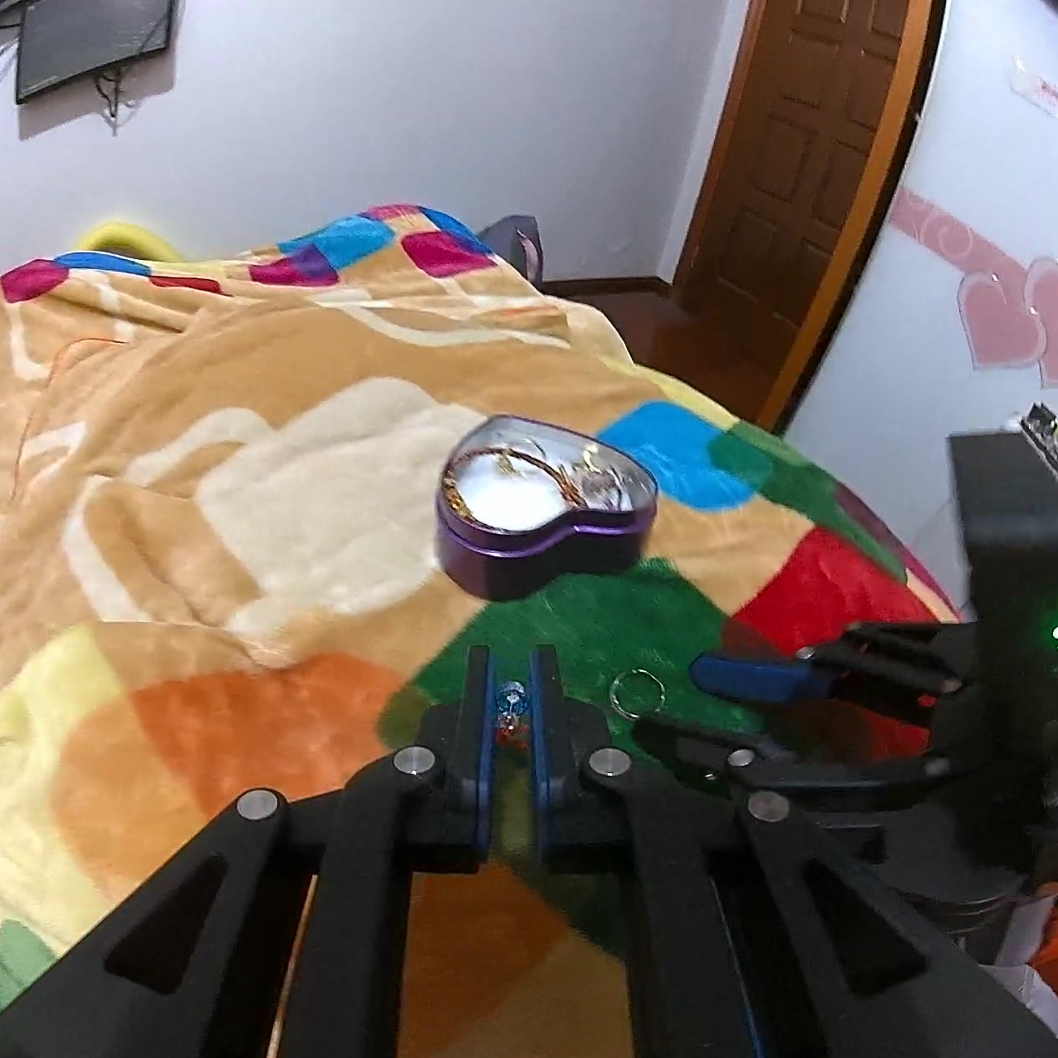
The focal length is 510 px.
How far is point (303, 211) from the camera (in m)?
1.099
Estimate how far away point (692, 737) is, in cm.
15.3
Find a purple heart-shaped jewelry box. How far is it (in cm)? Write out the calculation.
Position in the image: (535, 502)
Edges: (438, 491), (644, 544)
Apparent span = √((644 − 438)² + (544 − 491)²) = 213 px
Physical span ≈ 9.5 cm
Depth = focal length × physical span / apparent span = 510 × 9.5 / 213 = 22.7 cm
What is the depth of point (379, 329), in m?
0.339
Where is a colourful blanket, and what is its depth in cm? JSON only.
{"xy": [193, 595], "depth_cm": 19.4}
